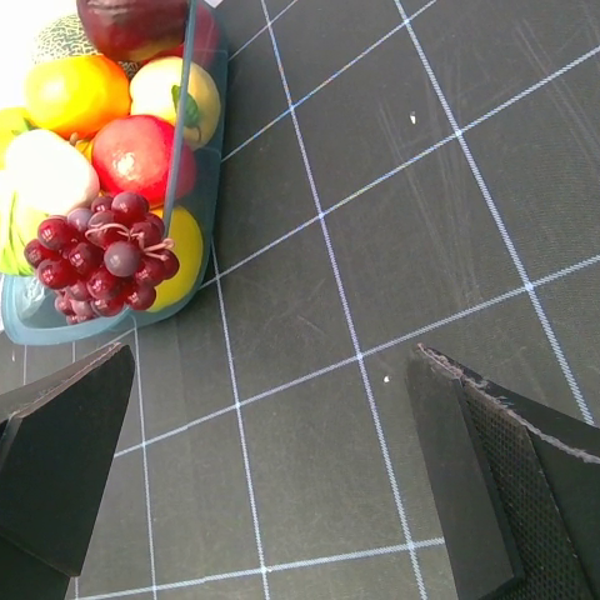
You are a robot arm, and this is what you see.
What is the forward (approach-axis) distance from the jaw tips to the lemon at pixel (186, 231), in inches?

7.6 inches.

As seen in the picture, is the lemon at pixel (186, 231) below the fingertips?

No.

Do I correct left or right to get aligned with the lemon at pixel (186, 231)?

Left.

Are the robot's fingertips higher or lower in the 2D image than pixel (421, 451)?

Higher.

